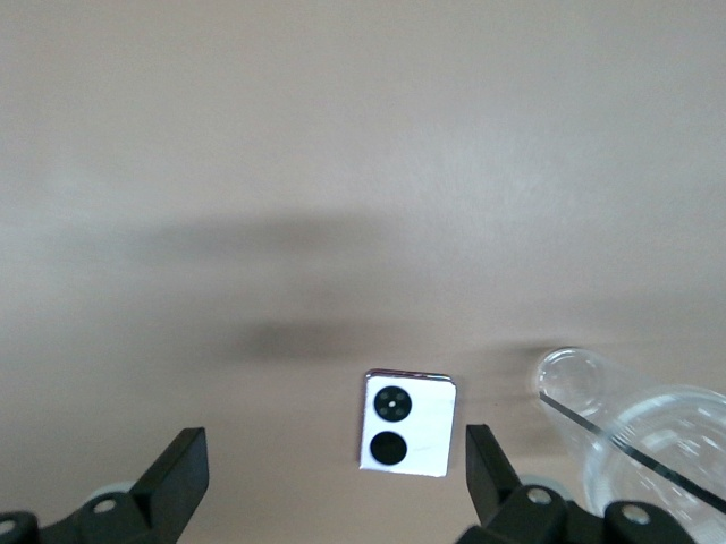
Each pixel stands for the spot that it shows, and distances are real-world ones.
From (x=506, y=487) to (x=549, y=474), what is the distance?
311mm

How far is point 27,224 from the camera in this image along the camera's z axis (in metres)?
0.364

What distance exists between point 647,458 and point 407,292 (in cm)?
19.1

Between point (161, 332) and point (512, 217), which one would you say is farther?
point (161, 332)

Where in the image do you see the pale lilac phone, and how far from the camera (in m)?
(408, 422), 0.369 m

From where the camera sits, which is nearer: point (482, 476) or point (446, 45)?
point (482, 476)

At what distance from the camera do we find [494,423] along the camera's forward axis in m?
0.371

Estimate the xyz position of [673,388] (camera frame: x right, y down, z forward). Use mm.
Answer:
(253, 94, 358)

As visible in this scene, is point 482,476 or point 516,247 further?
point 516,247

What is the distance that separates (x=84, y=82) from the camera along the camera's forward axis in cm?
34.7

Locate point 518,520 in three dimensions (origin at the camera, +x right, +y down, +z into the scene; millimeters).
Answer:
(34, 54, 96)

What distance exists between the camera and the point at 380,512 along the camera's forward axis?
386 millimetres

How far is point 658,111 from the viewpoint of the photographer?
0.331 meters

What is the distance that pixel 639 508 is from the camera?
96 millimetres

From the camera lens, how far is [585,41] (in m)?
0.327

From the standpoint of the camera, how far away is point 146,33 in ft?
1.116

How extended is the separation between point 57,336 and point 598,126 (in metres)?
0.477

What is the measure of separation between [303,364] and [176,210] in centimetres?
16.5
